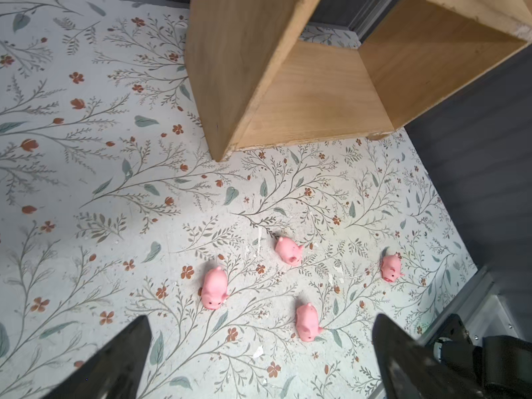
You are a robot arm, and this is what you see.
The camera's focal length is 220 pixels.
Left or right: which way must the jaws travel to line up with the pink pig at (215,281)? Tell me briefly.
Hmm, left.
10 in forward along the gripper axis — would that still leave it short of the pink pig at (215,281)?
No.
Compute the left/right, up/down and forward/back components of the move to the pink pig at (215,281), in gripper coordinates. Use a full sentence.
Move 2.2 in to the left, 4.9 in down and 5.8 in forward.
